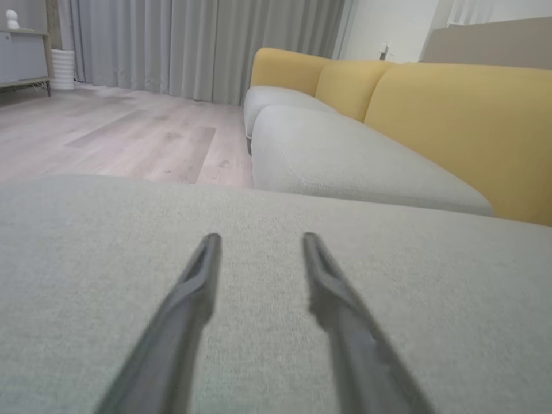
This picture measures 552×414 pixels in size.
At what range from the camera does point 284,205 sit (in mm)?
390

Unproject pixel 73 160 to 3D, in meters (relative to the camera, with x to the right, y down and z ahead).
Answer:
(-0.950, -0.220, 1.264)

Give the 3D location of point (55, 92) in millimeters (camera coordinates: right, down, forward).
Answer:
(-2025, -1061, 2458)

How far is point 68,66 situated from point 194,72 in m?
1.274

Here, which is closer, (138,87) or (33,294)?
(33,294)

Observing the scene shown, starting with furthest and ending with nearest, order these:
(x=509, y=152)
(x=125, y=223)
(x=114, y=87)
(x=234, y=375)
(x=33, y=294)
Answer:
(x=114, y=87) > (x=509, y=152) > (x=125, y=223) > (x=33, y=294) > (x=234, y=375)

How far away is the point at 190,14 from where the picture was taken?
3.030 meters

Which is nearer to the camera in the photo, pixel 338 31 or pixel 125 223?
pixel 125 223

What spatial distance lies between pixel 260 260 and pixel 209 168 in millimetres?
1292

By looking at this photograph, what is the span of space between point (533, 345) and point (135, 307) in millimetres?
318

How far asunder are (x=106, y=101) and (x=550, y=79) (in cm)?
290.2

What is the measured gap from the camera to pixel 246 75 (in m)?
3.401

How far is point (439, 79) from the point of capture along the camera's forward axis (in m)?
1.099

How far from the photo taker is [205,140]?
75.55 inches

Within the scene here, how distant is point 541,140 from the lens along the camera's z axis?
689 millimetres

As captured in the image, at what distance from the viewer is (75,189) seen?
34.3 cm

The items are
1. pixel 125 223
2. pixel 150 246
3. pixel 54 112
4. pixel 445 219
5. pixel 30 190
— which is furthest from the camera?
pixel 54 112

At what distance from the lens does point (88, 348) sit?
6.32 inches

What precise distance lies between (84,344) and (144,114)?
2.511 meters

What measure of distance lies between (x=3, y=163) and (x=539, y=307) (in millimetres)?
1673

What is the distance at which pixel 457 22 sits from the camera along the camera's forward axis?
160.2 cm

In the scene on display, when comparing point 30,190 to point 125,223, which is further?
point 30,190

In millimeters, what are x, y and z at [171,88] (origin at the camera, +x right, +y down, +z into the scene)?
(-1257, -1417, 3343)
